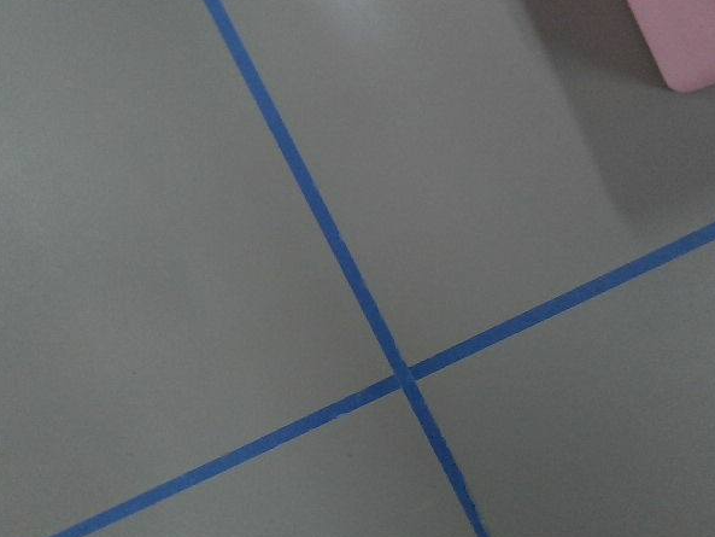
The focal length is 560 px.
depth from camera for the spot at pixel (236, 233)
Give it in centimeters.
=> 37.4 cm
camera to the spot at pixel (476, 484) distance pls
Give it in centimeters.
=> 37.0 cm
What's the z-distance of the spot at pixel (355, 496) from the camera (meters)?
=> 0.379 m
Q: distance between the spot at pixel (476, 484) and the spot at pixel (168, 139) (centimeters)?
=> 30.7 cm
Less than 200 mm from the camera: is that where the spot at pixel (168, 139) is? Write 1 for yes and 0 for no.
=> 0
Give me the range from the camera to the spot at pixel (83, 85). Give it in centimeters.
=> 37.7 cm
